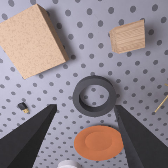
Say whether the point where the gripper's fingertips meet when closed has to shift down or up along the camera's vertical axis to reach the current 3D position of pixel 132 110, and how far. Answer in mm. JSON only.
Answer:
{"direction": "down", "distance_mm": 41}

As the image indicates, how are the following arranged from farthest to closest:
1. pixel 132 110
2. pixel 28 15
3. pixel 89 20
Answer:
1. pixel 132 110
2. pixel 89 20
3. pixel 28 15

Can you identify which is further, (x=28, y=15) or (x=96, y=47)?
(x=96, y=47)

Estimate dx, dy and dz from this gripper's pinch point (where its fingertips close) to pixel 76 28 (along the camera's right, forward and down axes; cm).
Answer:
(-1.7, 6.0, -14.8)

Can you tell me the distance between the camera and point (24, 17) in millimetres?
180

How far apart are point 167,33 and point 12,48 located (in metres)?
0.308

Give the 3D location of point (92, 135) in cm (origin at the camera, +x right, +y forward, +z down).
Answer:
(2.7, 31.1, 16.1)

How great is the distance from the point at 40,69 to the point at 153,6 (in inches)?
9.93

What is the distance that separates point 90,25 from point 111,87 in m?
0.137

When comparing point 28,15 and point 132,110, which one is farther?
point 132,110

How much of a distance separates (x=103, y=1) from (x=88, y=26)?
1.99 inches

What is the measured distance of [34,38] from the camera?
192mm

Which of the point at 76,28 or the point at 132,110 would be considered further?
the point at 132,110

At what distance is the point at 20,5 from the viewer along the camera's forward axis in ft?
0.664

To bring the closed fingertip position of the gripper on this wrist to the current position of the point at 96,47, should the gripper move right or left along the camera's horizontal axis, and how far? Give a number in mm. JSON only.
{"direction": "right", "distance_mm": 24}

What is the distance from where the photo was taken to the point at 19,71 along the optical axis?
0.218 m

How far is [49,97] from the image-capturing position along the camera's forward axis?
0.275 meters

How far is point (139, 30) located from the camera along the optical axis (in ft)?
0.481

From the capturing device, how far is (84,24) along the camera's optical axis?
20.3 centimetres

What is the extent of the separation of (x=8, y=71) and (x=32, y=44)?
0.364 ft

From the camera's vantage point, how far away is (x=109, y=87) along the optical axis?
224mm

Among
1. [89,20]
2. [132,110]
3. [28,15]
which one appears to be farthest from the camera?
[132,110]

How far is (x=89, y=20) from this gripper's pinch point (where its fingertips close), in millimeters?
169

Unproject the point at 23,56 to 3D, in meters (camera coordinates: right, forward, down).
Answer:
(-0.115, 0.206, -0.052)

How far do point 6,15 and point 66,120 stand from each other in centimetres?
27.5

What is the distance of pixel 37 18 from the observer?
178mm

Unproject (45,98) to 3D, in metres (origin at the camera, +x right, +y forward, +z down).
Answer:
(-0.100, 0.277, 0.038)
